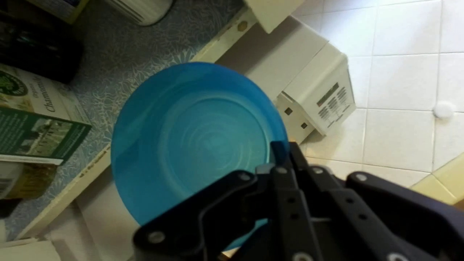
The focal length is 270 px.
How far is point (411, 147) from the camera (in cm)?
47.7
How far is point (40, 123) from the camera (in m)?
0.270
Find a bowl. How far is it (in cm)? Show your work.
Position in the image: (214, 130)
Edge pixels: (111, 166), (266, 96)
Span in the image = √((266 - 111)² + (166 - 96)²) = 170 px
Actual span ≈ 10.8 cm
Distance = focal length · actual span / span in the image = 270 · 10.8 / 170 = 17.2 cm
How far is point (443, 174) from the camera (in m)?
0.450
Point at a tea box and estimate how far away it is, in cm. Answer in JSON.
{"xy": [40, 123], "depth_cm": 27.1}
